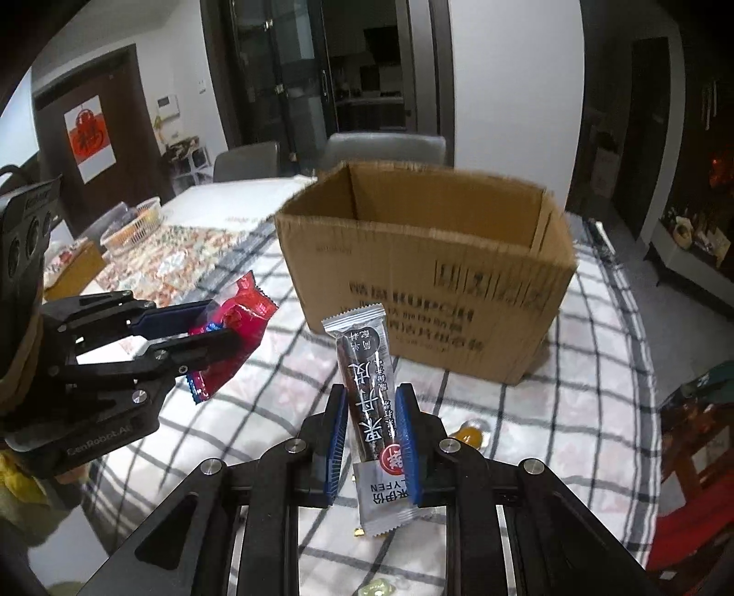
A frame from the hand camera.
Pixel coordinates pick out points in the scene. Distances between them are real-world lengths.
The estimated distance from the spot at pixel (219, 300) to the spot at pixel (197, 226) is 63.9 centimeters.
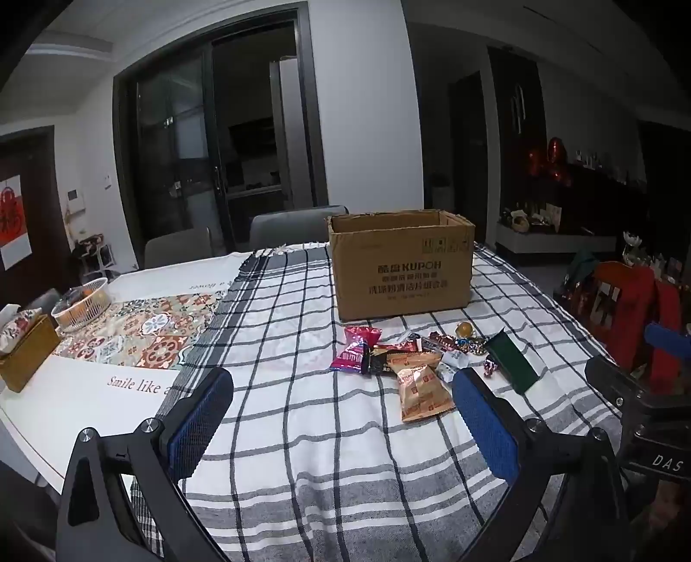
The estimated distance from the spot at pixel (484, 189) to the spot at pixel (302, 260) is 271.6 centimeters.
